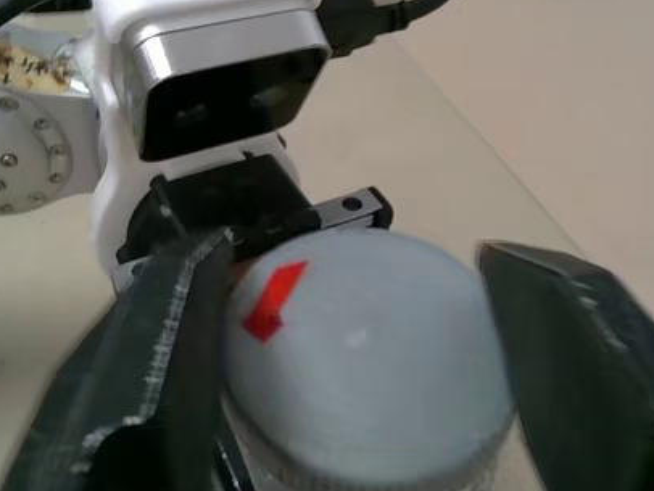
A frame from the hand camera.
Estimate the distance from the camera to the lid at (361,351).
(a) 0.06m (b) 0.17m (c) 0.10m

c

Estimate the distance from the camera to pixel (587,231).
(a) 0.42m (b) 0.25m

a

Estimate the distance from the camera to pixel (203,457).
(a) 0.01m (b) 0.04m (c) 0.02m (d) 0.08m

d

Estimate the distance from the camera to pixel (269,345).
(a) 0.10m (b) 0.07m

a

